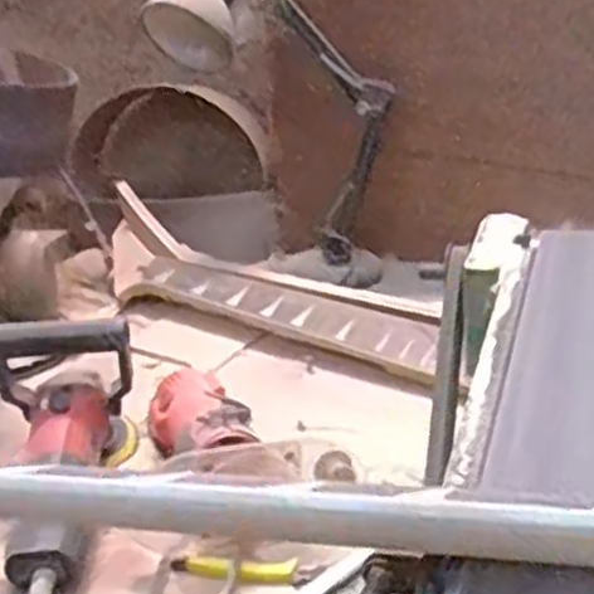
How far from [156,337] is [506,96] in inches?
21.07

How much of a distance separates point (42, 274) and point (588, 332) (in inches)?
32.49

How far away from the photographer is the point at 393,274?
1.328 meters

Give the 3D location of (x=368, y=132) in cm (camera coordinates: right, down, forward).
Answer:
(9.3, -21.6, 124.4)

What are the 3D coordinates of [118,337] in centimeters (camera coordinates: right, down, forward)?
(-15.8, 3.6, 85.0)

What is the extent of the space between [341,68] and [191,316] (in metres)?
0.370

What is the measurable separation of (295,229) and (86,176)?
1.270 feet

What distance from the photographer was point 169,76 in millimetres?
1542

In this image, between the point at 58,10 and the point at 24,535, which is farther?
the point at 58,10

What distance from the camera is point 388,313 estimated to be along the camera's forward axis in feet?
3.372

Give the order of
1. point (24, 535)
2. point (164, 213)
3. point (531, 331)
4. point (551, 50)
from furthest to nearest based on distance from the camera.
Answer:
point (164, 213) → point (551, 50) → point (24, 535) → point (531, 331)

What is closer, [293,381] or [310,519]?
[310,519]

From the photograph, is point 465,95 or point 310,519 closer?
point 310,519

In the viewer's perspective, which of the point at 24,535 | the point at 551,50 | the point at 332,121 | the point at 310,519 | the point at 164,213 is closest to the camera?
the point at 310,519

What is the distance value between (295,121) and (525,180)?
1.085ft

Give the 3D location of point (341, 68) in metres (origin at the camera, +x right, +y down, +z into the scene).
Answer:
(0.057, -0.293, 1.217)

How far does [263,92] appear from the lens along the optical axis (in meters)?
1.370

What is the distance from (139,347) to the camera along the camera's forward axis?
46.69 inches

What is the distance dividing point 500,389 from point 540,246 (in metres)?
0.203

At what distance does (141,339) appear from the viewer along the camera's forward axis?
1.212 metres

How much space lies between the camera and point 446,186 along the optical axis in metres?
1.257

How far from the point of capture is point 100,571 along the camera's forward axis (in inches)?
30.33

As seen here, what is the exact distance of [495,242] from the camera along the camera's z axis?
65.3 centimetres
